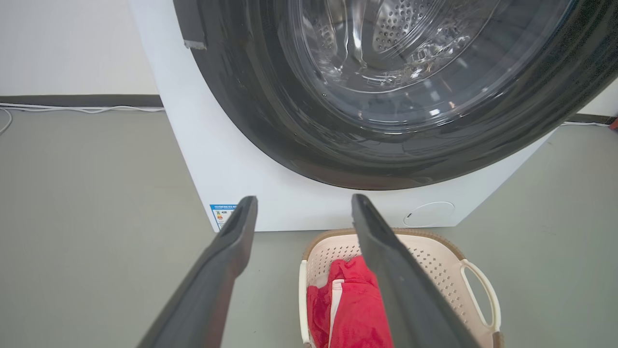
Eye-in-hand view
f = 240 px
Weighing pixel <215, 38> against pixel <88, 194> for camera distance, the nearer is pixel <215, 38>.
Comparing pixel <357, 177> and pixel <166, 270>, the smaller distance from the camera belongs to pixel <357, 177>.
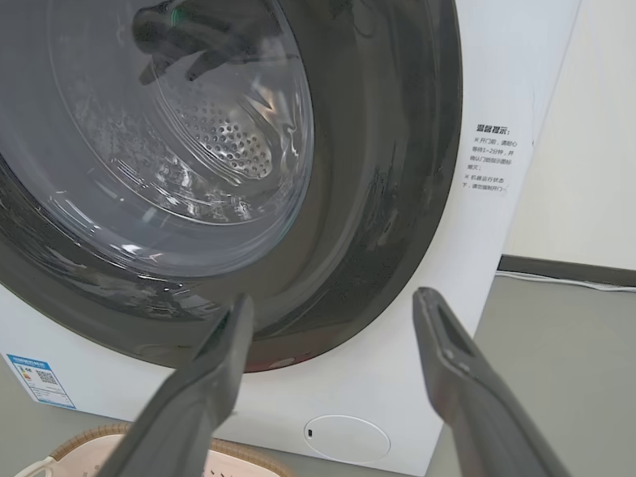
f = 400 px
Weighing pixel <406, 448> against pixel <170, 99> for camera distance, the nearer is pixel <170, 99>.
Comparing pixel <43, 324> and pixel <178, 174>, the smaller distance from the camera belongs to pixel <178, 174>.
